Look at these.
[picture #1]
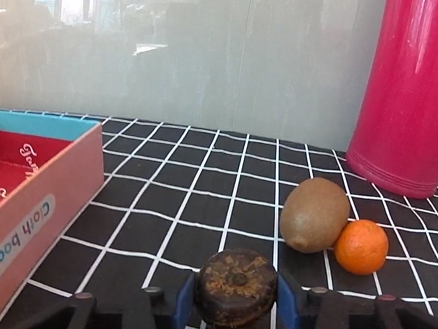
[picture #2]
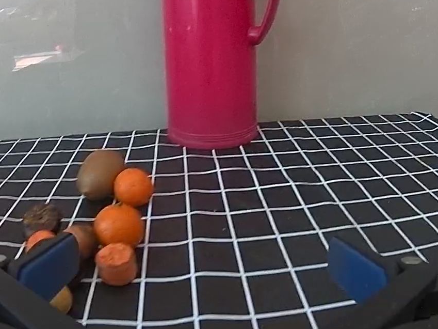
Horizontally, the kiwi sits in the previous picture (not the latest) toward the right.
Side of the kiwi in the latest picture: left.
